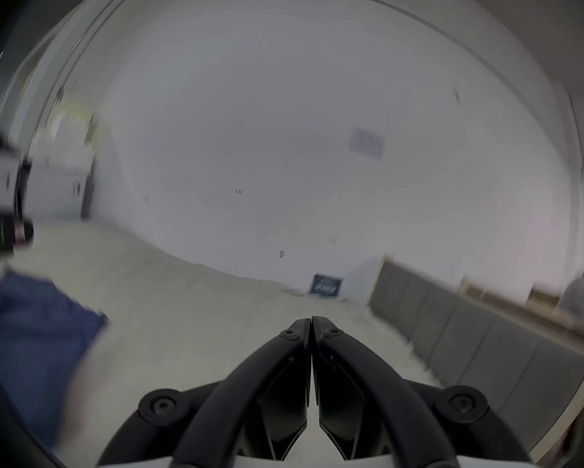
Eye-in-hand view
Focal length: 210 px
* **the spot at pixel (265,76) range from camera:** 112.9 centimeters
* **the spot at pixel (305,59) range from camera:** 111.6 centimeters
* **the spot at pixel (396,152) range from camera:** 117.8 centimeters
